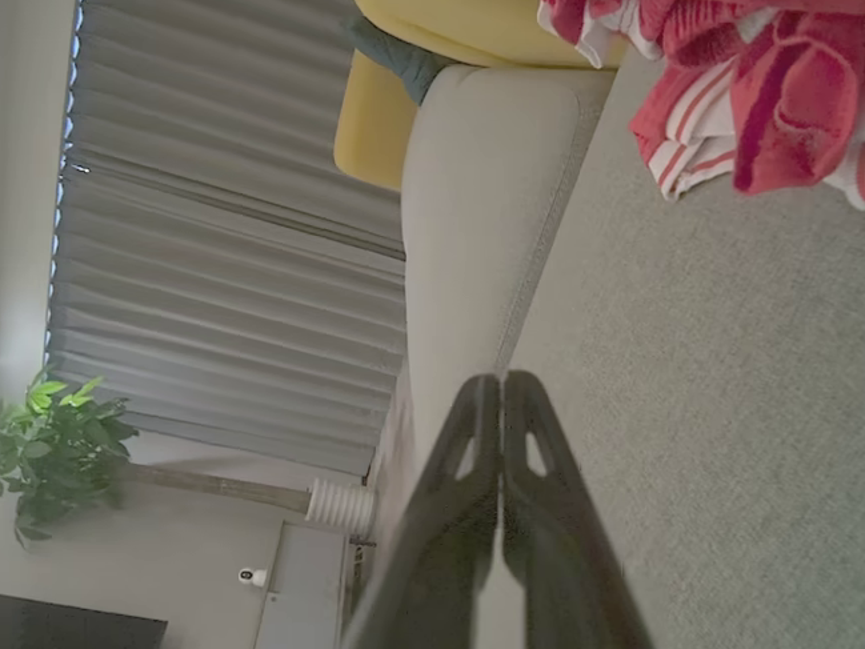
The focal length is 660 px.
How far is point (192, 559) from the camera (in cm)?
331.8
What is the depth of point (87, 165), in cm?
355.8
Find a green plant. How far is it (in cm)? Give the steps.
Pixel: (59, 433)
Endpoints: (28, 392), (84, 508)
Apparent size = √((84 − 28)² + (508 − 392)²) = 129 px
Physical size ≈ 66.0 cm
Depth = focal length × physical size ÷ apparent size = 660 × 66.0 ÷ 129 = 337.7 cm
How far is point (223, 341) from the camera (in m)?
4.01
